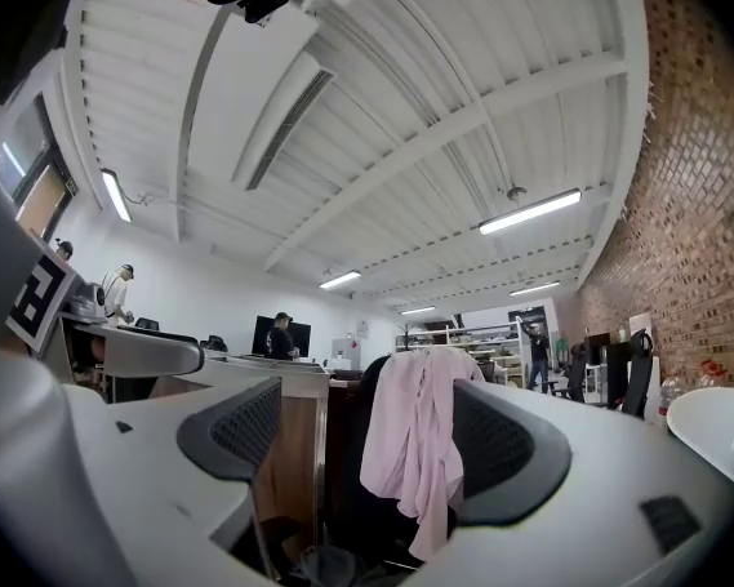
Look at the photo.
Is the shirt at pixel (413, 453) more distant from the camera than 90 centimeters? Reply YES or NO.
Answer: NO
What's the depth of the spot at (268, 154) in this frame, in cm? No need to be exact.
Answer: approximately 127 centimeters
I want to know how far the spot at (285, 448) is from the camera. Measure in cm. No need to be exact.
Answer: approximately 49 centimeters
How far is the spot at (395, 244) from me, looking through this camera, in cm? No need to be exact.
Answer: approximately 318 centimeters
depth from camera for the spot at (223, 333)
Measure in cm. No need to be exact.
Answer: approximately 321 centimeters
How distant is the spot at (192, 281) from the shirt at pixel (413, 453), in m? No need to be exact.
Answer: approximately 4.22 meters
